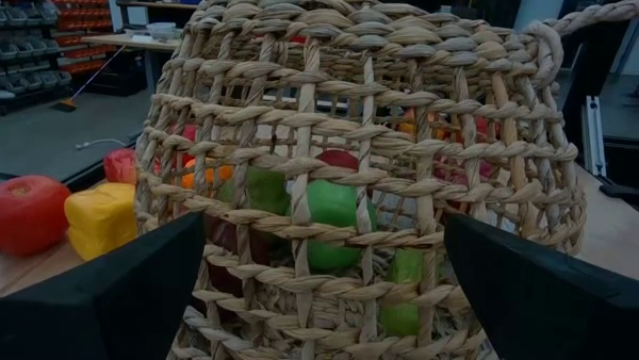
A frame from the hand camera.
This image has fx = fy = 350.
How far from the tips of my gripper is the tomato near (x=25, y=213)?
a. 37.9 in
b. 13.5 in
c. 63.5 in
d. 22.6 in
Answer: b.
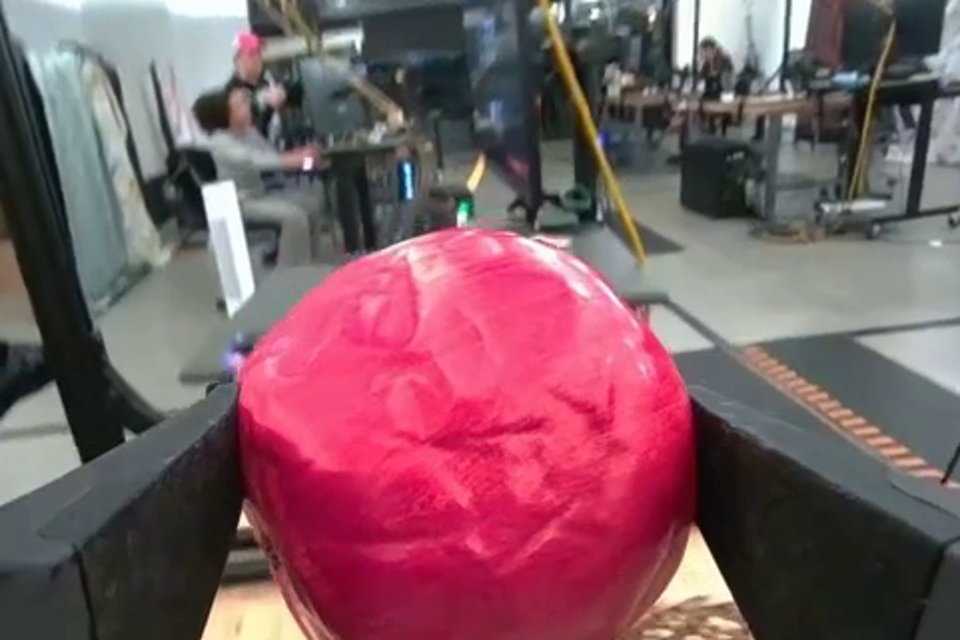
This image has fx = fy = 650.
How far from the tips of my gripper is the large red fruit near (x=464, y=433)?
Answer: 1.0 in
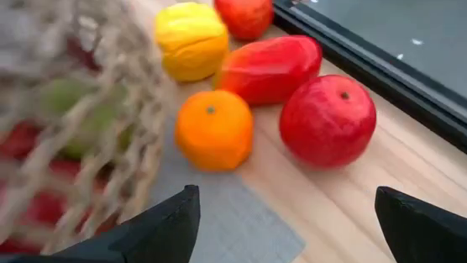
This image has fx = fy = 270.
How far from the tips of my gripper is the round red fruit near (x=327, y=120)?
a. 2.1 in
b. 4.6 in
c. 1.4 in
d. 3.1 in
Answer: b.
